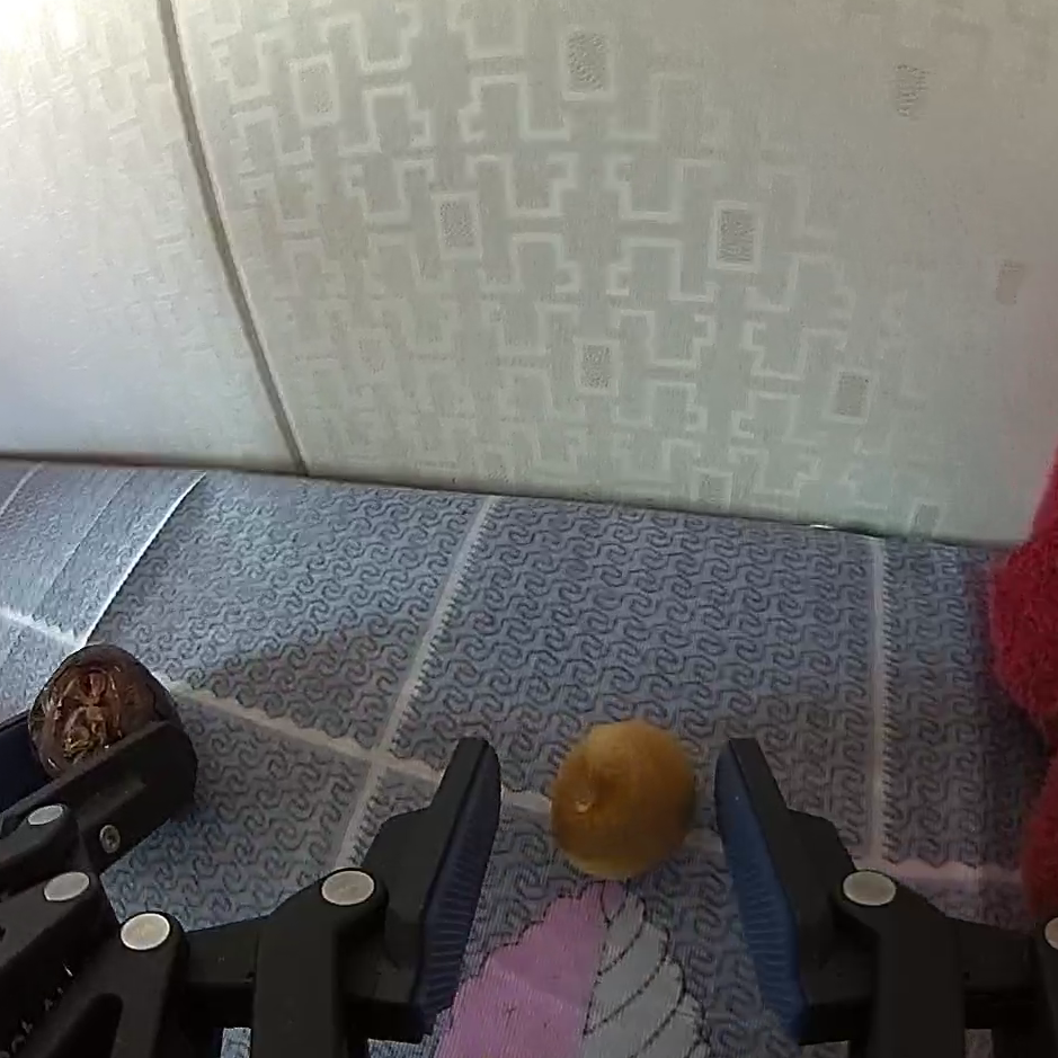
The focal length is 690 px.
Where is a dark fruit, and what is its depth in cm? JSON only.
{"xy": [96, 693], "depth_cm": 12.1}
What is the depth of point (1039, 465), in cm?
15.5
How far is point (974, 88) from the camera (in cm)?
9.4
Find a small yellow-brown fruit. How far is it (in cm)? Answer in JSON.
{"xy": [623, 798], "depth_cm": 11.5}
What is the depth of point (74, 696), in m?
0.119
